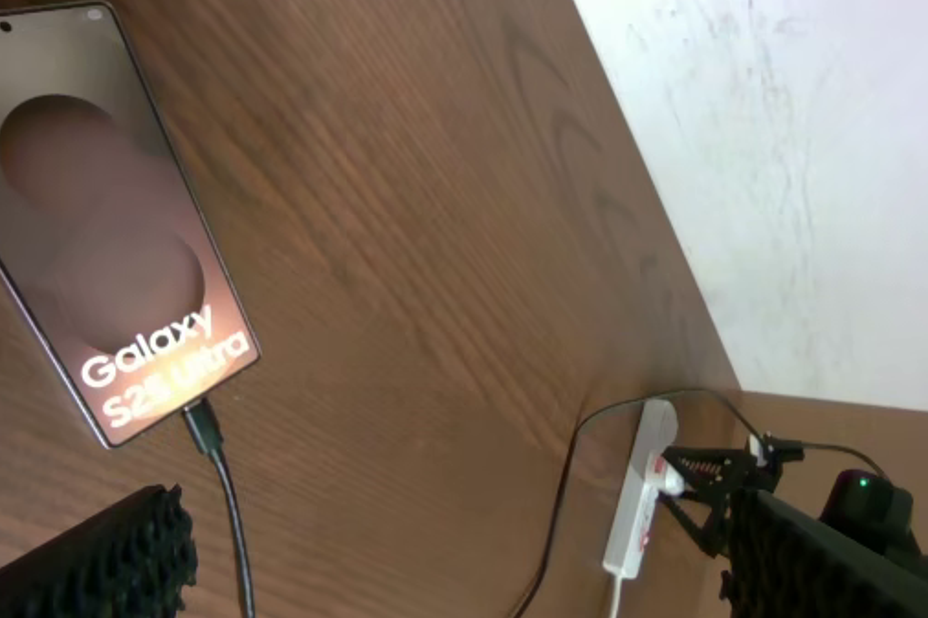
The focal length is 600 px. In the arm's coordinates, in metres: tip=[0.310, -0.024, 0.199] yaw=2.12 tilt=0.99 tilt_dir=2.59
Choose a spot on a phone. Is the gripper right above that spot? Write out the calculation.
Phone: at (17, 83)
Spot straight below the gripper: (12, 376)
Error right in the image ≈ 0.001 m
Error up in the image ≈ 0.105 m
Image right, in the arm's axes = (cos(yaw), sin(yaw)) = (cos(2.12), sin(2.12)) = (-0.522, 0.853)
Image up, in the arm's axes = (-sin(yaw), cos(yaw)) = (-0.853, -0.522)
Move = error right · image right + error up · image up = 0.001 · (-0.522, 0.853) + 0.105 · (-0.853, -0.522) = (-0.090, -0.054) m
New position = tip + move = (0.310, -0.024) + (-0.090, -0.054) = (0.220, -0.078) m
Length of the move = √((-0.090)² + (-0.054)²) = 0.105 m
Lined up (within 0.02 m)? 0.105 ≥ 0.02, so no
